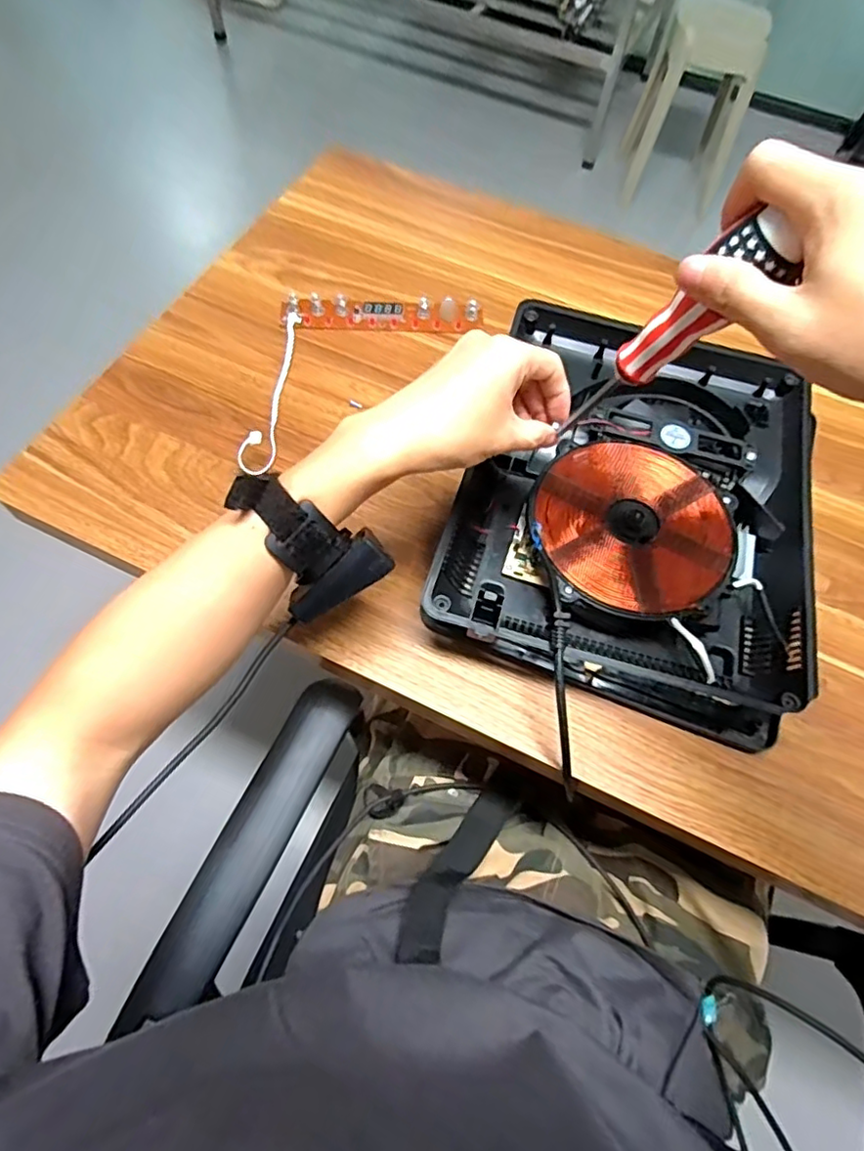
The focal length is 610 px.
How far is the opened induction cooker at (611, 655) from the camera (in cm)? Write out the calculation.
Opposite edges: (431, 561), (816, 689)
True size ~ 34.2 cm
Size in the image = sqrt((816 - 431)**2 + (689 - 561)**2) = 406 px
Distance from the camera = focal length * true size / size in the image = 610 * 34.2 / 406 = 51.4 cm
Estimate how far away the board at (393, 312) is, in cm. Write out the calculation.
Opposite edges: (281, 311), (481, 317)
True size ~ 20.9 cm
Size in the image = sqrt((481 - 281)**2 + (317 - 311)**2) = 200 px
Distance from the camera = focal length * true size / size in the image = 610 * 20.9 / 200 = 63.7 cm
